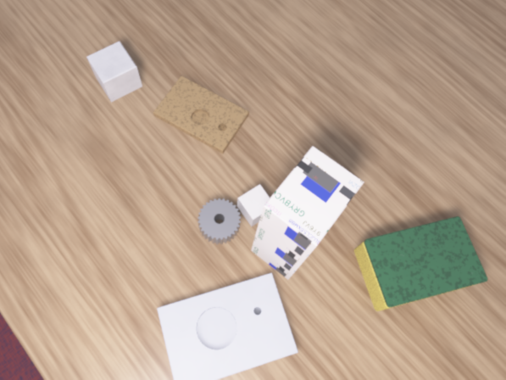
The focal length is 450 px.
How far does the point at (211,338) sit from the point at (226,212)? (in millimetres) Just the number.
115
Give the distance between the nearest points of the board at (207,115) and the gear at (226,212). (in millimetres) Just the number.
56
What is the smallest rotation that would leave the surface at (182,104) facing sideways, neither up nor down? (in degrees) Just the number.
90
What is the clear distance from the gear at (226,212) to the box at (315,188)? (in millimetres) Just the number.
20
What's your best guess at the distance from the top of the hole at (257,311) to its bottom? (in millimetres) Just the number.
12
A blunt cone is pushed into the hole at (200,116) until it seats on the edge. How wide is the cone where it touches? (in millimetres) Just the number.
19
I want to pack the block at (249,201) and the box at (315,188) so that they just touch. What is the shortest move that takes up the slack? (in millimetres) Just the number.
7
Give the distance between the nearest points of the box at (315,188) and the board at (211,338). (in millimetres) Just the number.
7
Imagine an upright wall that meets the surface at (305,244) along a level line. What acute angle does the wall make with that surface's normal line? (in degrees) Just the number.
90
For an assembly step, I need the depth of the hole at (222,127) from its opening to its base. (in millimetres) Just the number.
6
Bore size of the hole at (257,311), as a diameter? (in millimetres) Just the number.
7
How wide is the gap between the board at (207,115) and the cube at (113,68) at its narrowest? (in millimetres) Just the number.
32
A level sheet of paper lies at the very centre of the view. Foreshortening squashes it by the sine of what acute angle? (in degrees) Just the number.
69
